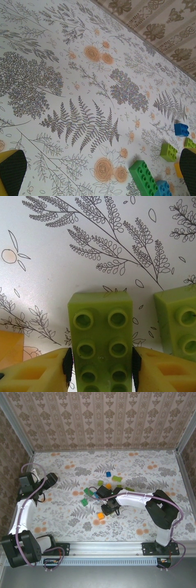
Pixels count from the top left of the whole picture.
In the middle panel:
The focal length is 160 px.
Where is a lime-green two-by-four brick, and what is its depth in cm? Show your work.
Pixel: (101, 330)
Opposite edges: (72, 341), (132, 341)
Span in the image = 132 − 72 = 60 px
Physical span ≈ 3.1 cm
Distance = focal length × physical span / span in the image = 160 × 3.1 / 60 = 8.3 cm
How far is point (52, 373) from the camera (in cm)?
6.3
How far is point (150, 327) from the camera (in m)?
0.100
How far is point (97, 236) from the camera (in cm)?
8.6
